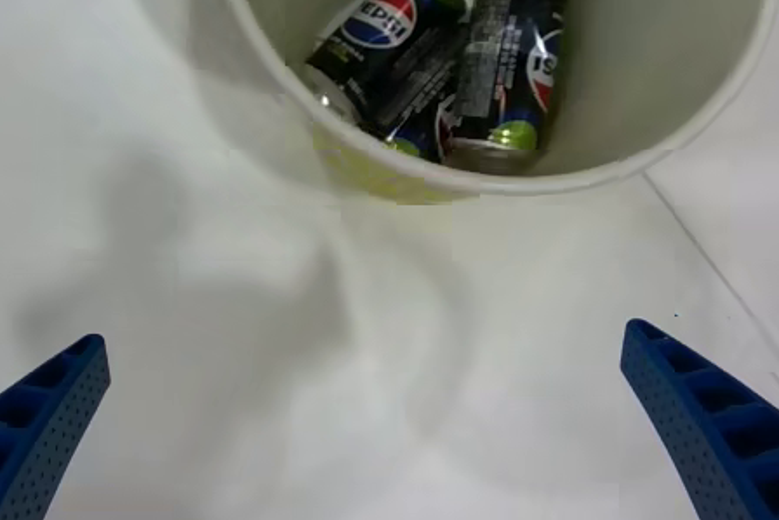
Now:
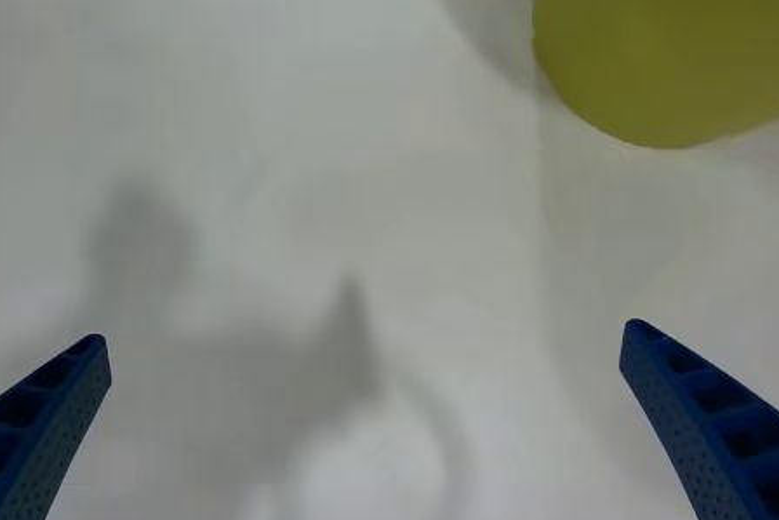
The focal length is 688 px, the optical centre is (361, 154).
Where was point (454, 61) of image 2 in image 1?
[249, 182]
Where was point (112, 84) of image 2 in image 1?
out of view
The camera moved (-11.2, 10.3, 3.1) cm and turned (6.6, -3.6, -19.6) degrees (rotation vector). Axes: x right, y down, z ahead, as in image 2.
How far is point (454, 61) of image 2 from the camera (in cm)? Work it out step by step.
In image 1: (249, 182)
Lens distortion: small
With the camera's turn undone = (249, 182) rotated by (-6.6, 3.6, 19.6) degrees = (275, 228)
Shift in x = 275 − 454 = -179 px
Pixels from centre = 275 − 361 = -86 px
Depth = (focal length × move right − pixels from centre × move ahead) ÷ shift = (688 × (-11.2) − (-86) × 3.1) ÷ (-179) = (-7705.6 − (-266.6)) ÷ (-179) = -7439 ÷ (-179) = 41.6 cm
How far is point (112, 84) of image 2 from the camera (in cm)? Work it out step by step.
In image 1: out of view, so can't triangulate
Depth ≈ 37.6 cm
